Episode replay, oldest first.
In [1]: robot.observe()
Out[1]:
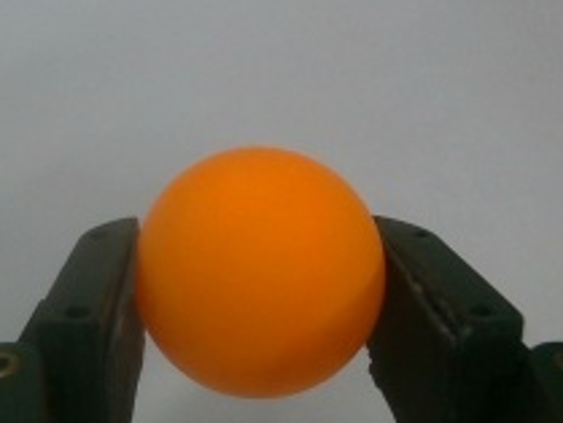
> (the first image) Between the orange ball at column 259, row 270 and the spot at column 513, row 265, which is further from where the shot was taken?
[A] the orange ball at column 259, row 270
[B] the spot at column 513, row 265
B
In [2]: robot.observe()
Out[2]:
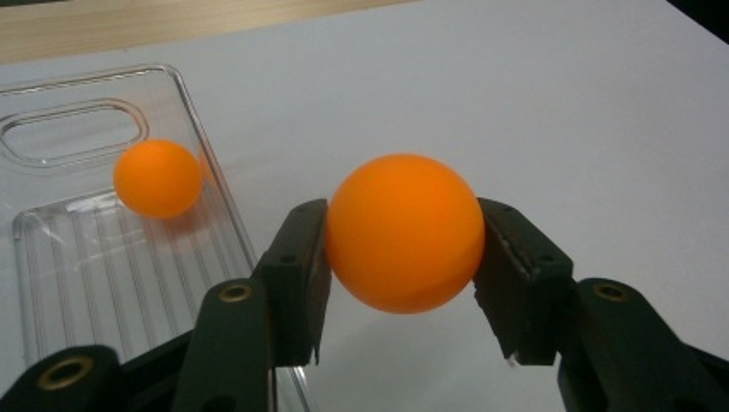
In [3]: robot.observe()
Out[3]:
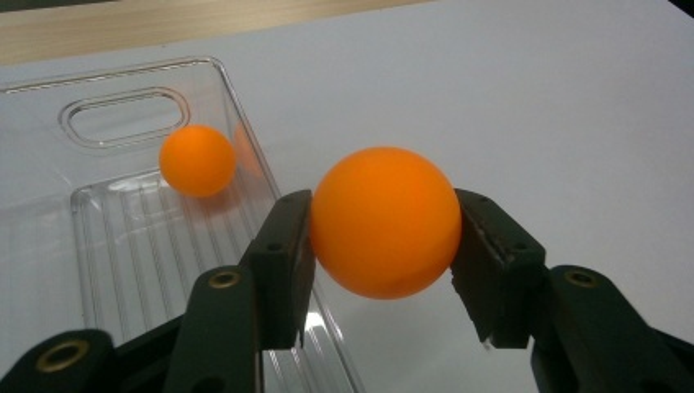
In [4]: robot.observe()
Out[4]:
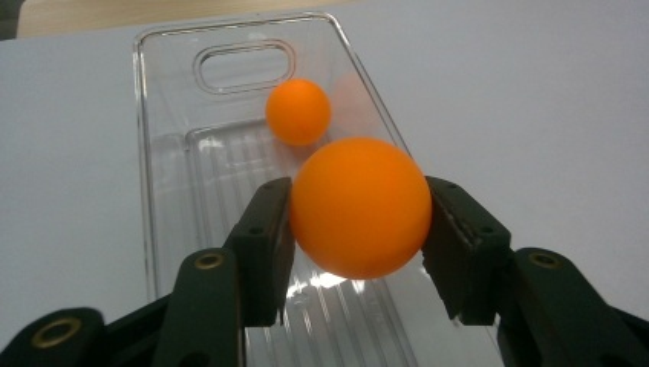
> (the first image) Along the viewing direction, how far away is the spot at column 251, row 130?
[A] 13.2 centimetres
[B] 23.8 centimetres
B
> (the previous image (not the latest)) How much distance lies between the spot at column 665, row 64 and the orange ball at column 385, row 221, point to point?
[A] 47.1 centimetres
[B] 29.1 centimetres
A
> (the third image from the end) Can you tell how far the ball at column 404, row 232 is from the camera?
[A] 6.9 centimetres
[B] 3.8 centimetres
A
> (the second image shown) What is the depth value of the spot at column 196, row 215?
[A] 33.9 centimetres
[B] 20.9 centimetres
B
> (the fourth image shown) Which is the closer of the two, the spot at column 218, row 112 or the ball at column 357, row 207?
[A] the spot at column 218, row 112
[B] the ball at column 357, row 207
B
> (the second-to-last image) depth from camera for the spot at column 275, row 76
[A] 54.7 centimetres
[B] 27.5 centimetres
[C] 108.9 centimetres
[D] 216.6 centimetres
B
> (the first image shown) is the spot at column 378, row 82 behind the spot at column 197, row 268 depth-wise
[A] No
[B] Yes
B
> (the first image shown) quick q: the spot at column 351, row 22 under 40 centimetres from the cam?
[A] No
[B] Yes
B
